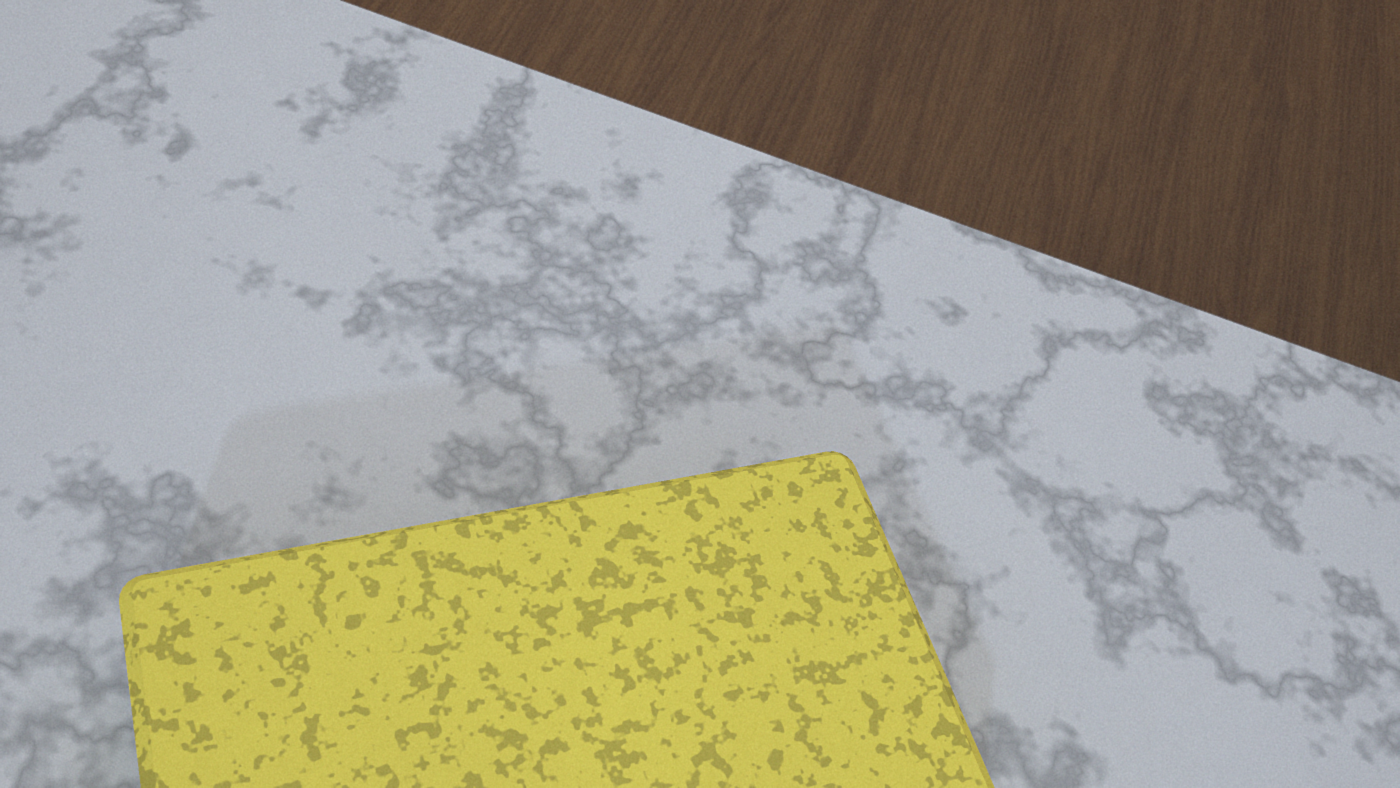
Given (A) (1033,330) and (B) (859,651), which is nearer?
(B) (859,651)

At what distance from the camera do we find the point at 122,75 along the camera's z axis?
0.969ft

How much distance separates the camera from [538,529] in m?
0.222

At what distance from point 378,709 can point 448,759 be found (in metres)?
0.012

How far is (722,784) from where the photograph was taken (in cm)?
20.3

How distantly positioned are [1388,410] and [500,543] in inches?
7.35

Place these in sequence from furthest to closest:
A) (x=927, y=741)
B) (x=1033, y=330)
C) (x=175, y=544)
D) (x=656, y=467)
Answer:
(x=1033, y=330), (x=656, y=467), (x=175, y=544), (x=927, y=741)

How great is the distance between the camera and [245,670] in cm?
20.1

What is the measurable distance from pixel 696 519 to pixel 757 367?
5.9cm

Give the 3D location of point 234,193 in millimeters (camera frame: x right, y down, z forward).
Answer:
(-87, -38, 283)

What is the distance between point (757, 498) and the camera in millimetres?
231

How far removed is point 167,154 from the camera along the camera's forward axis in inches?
11.23

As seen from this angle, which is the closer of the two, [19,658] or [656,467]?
[19,658]

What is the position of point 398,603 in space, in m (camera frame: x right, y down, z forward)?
(-0.042, 0.029, 0.211)

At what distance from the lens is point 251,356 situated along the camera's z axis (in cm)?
26.2

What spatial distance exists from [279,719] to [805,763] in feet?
0.233

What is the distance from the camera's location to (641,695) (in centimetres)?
20.9

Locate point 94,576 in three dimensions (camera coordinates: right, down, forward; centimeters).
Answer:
(-9.4, 2.8, 23.3)

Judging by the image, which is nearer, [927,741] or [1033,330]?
[927,741]

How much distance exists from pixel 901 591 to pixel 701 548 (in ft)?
0.101

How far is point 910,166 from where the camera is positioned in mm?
1418

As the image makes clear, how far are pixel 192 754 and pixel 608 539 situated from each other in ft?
0.211

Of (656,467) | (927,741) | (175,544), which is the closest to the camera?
(927,741)
